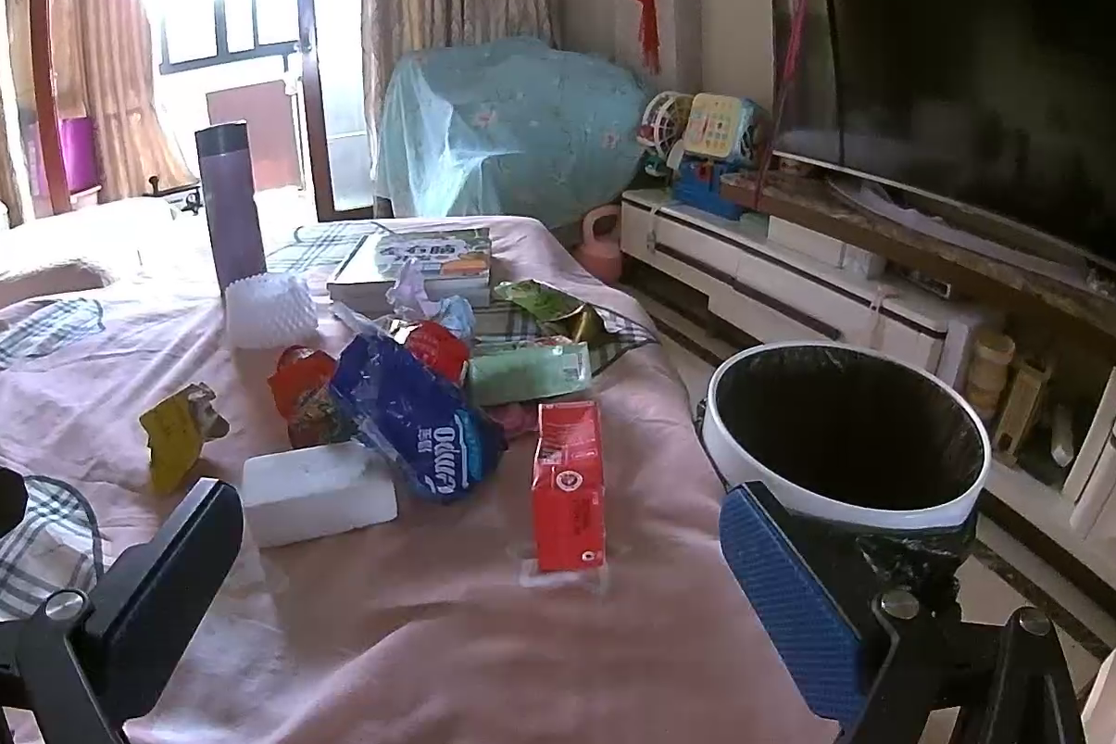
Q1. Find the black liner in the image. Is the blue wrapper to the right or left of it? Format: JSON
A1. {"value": "left"}

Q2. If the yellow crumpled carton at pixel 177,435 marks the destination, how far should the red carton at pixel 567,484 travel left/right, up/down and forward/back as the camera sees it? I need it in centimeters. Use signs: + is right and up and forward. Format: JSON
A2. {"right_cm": -22.0, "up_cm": 0.1, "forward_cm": 6.8}

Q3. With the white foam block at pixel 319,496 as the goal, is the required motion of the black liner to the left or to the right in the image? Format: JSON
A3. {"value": "left"}

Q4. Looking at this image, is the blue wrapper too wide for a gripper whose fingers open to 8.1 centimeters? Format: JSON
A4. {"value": false}

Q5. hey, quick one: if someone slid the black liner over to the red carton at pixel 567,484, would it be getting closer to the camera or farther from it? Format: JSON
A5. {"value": "closer"}

